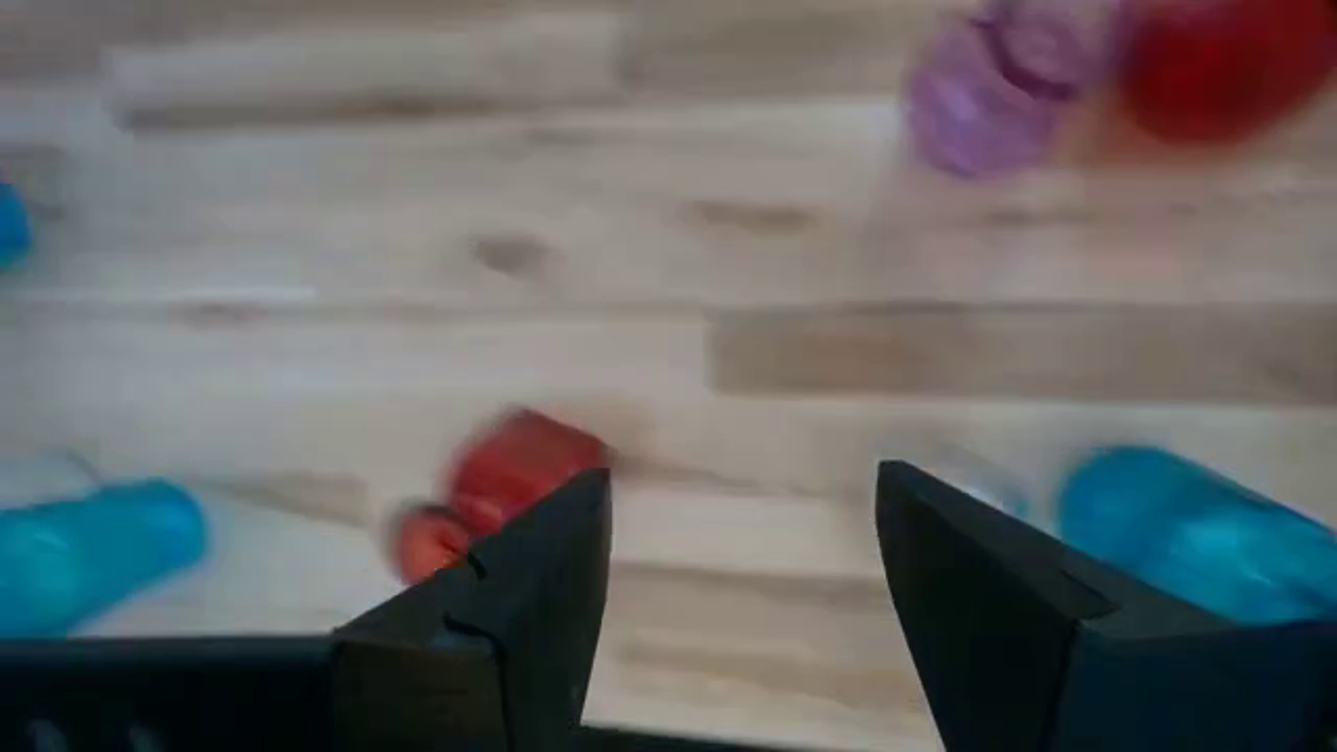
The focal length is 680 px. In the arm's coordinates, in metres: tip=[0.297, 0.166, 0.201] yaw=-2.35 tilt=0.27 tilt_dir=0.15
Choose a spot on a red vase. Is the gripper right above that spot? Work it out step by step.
Red vase: pixel (1227, 63)
Where the gripper would land: (805, 330)
Error right in the picture ≈ 0.141 m
Error up in the picture ≈ 0.101 m
Picture right, in the arm's axes = (cos(yaw), sin(yaw)) = (cos(-2.35), sin(-2.35)) = (-0.703, -0.711)
Picture up, in the arm's axes = (-sin(yaw), cos(yaw)) = (0.711, -0.703)
Move = error right · picture right + error up · picture up = 0.141 · (-0.703, -0.711) + 0.101 · (0.711, -0.703) = (-0.027, -0.171) m
Goal = tip + move = (0.297, 0.166) + (-0.027, -0.171) = (0.270, -0.005) m
Distance to move = √((-0.027)² + (-0.171)²) = 0.173 m
Lined up (within 0.02 m)? 0.173 ≥ 0.02, so no
